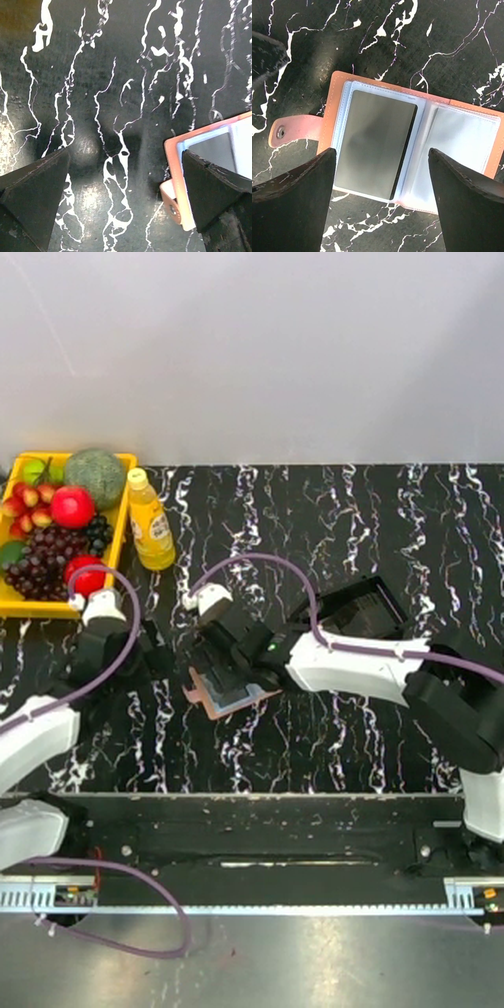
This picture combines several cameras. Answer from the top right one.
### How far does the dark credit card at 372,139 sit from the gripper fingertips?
26 mm

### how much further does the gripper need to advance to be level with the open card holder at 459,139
23 mm

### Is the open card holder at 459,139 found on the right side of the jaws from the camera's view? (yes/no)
yes

